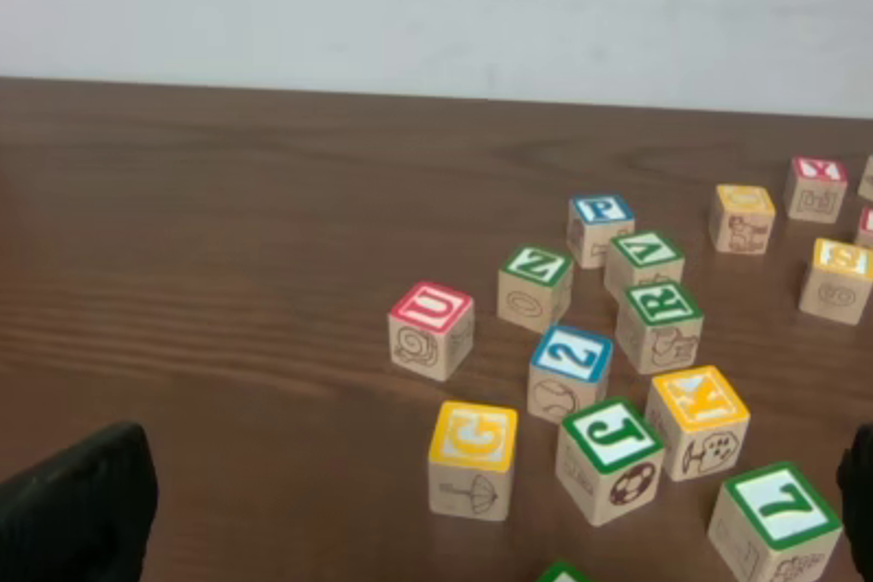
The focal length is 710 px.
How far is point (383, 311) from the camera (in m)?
0.37
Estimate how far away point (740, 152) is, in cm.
53.9
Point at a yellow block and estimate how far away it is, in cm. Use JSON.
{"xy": [475, 429], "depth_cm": 26.8}
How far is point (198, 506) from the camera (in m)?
0.27
